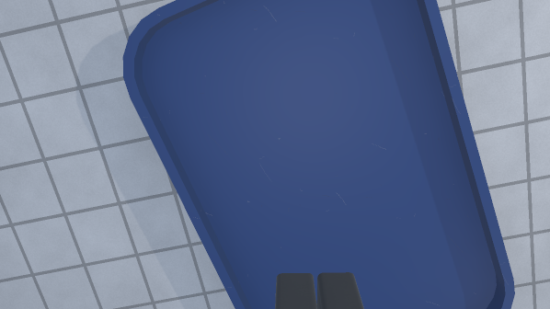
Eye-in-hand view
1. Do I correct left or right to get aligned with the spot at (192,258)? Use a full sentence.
Relative to my fingers, the spot at (192,258) is on my left.
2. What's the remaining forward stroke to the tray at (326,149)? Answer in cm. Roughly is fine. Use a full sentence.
Projected onto the approach axis, the distance from the fingertips to the tray at (326,149) comes to 9 cm.
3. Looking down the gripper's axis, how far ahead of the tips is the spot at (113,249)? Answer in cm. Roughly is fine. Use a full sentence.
The gripper's remaining advance to be level with the spot at (113,249) is 10 cm.
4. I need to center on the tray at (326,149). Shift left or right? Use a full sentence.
To bring the tool in line with the tray at (326,149), nudge it right.
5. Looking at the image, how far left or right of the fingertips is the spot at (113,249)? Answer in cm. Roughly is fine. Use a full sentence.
I need to move sideways to line up with the spot at (113,249), and the move is 12 cm to the left.
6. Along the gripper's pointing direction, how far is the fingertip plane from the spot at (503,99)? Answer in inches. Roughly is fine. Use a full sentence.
To be level with the spot at (503,99), the gripper must still advance 4 in.
